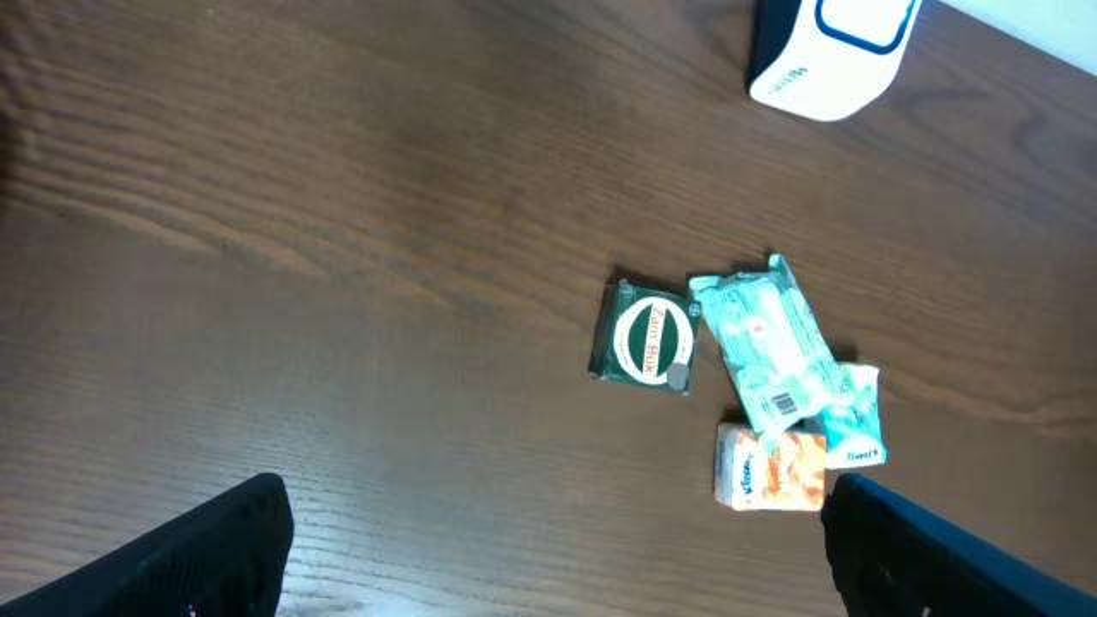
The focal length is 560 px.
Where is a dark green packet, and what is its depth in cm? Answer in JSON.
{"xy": [648, 319], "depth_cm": 35.8}
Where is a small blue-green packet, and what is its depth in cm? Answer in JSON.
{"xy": [791, 379], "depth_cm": 37.3}
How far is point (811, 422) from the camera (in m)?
0.393
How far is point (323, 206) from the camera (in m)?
0.327
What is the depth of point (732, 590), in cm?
39.6
